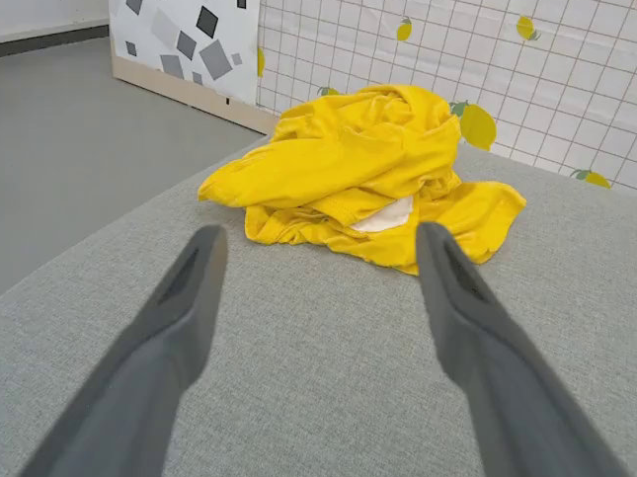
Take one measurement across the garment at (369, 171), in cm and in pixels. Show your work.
Actual span ~ 21.4 cm
Endpoints: (257, 148), (525, 203)
Span in pixels = sqrt((525 - 257)**2 + (203 - 148)**2) = 274 px
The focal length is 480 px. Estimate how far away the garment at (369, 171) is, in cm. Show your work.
Depth = focal length * actual span / span in pixels = 480 * 21.4 / 274 = 37.5 cm
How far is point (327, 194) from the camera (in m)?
0.333
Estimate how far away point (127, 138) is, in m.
1.233
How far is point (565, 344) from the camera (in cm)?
28.5
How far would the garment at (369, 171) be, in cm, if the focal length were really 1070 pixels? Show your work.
Depth = focal length * actual span / span in pixels = 1070 * 21.4 / 274 = 83.6 cm
